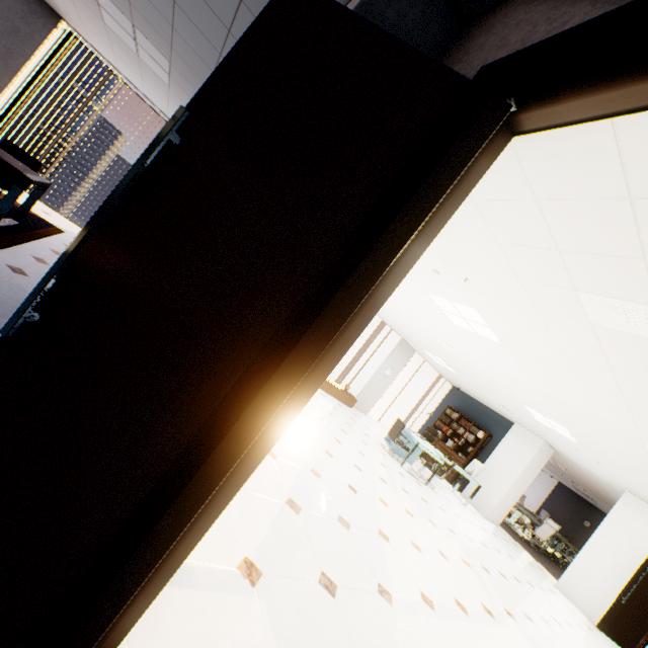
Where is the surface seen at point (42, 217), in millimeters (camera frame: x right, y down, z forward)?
(-5025, -1903, 5773)

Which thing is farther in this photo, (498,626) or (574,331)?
(498,626)

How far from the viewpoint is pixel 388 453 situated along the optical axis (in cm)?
844

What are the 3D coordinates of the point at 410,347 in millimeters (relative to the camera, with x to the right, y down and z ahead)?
(3156, 867, 11812)

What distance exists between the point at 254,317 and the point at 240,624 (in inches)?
68.1

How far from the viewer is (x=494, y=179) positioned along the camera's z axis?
2191 mm

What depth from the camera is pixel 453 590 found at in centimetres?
384

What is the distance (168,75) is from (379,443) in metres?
8.75

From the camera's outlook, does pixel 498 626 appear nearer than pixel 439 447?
Yes

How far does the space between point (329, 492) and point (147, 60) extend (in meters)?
6.44

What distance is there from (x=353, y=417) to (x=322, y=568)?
283 inches

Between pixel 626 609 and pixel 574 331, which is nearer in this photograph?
pixel 574 331

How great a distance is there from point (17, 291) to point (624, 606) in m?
12.3

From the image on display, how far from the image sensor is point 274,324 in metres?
1.08

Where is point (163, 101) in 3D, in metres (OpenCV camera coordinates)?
(-2.96, -4.10, 5.98)

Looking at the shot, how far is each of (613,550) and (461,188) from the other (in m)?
11.0

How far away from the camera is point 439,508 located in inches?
275

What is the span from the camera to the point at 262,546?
2.32 meters

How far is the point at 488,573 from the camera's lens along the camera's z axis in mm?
5344

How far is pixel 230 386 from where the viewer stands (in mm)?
1072

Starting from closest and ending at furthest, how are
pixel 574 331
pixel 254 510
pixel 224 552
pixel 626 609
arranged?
pixel 224 552, pixel 254 510, pixel 574 331, pixel 626 609

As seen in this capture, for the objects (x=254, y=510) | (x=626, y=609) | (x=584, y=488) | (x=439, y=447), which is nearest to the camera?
(x=254, y=510)

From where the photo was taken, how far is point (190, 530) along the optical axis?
1114mm
